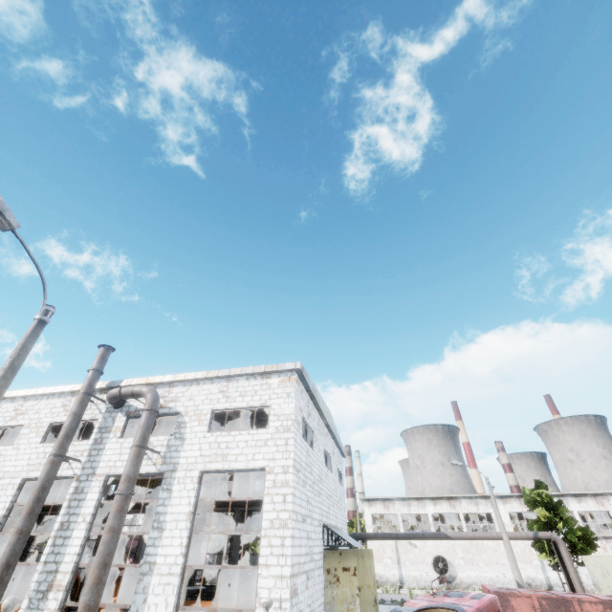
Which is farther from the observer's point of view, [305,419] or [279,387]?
[305,419]

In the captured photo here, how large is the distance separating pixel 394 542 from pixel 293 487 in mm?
41018

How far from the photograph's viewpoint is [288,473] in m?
11.9

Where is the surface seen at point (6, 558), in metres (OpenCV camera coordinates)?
(-10.88, 9.18, 11.11)

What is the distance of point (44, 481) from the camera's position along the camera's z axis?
1265 cm

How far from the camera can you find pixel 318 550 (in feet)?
47.6

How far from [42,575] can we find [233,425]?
11.3 metres

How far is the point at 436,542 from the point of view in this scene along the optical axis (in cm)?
4066

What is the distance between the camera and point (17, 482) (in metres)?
14.2

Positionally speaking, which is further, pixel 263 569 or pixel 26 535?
pixel 26 535

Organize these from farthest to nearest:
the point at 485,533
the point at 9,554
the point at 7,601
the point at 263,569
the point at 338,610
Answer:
the point at 485,533 → the point at 338,610 → the point at 9,554 → the point at 263,569 → the point at 7,601

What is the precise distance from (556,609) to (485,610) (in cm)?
349

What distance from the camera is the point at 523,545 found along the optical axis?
38.7 m

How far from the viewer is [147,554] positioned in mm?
11312

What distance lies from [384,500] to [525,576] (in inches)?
686

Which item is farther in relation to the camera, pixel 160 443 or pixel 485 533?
pixel 485 533

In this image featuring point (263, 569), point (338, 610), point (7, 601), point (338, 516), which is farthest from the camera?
point (338, 516)

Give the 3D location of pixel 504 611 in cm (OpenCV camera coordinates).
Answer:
(715, 1101, 1103)

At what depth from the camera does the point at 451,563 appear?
128 ft

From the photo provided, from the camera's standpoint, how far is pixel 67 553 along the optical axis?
469 inches

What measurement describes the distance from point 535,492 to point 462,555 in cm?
1880

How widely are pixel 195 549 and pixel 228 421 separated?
604 inches

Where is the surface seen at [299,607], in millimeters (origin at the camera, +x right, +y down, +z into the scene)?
(-216, 10468, 10617)
